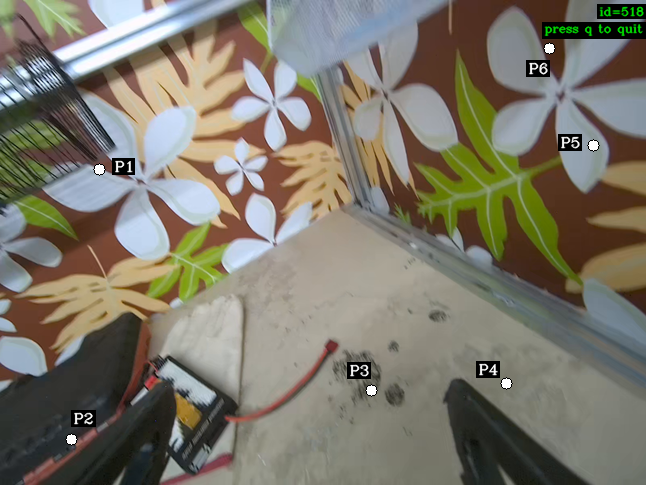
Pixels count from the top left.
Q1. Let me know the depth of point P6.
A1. ~214 mm

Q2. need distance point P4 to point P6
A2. ~249 mm

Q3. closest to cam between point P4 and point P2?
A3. point P4

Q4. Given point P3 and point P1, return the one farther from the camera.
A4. point P1

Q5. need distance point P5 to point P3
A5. ~266 mm

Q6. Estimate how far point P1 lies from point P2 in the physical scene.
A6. ~359 mm

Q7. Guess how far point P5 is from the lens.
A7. ~222 mm

